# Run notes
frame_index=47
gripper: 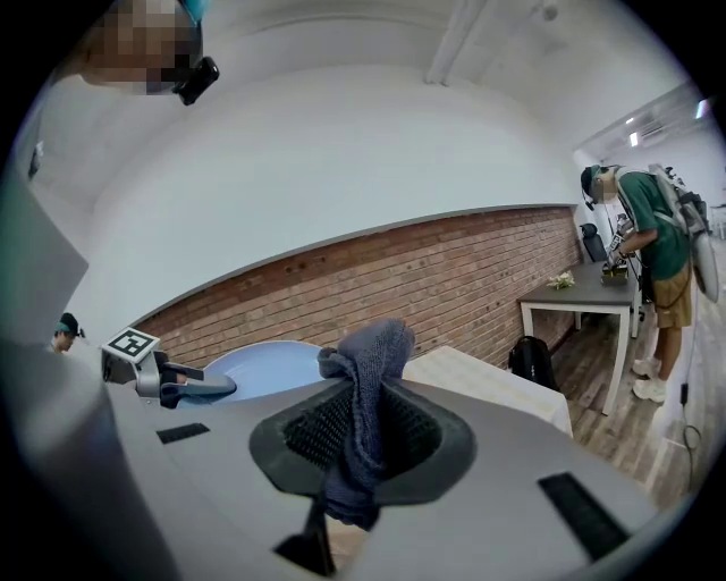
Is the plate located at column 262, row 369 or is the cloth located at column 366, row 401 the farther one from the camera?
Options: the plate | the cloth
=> the plate
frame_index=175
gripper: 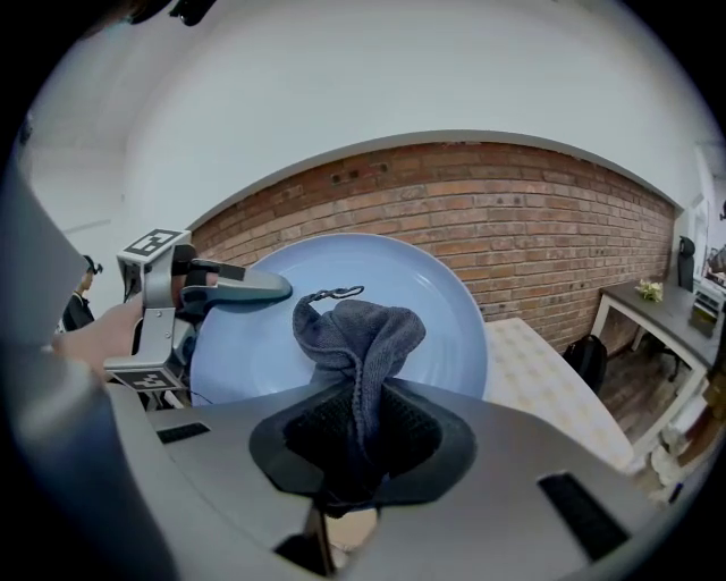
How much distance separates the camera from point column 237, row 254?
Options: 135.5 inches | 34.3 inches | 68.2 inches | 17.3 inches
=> 34.3 inches
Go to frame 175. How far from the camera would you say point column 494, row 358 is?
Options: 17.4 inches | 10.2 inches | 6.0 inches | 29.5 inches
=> 17.4 inches
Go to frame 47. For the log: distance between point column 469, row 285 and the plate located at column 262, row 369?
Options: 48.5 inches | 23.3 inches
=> 48.5 inches
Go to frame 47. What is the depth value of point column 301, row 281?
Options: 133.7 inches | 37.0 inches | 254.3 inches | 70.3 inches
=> 37.0 inches
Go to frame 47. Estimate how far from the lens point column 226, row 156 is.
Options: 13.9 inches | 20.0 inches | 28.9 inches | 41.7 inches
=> 28.9 inches
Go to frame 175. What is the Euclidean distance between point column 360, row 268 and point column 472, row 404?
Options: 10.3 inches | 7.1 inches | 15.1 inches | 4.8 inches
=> 7.1 inches
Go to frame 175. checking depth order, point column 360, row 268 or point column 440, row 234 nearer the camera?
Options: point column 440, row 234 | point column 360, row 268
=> point column 360, row 268
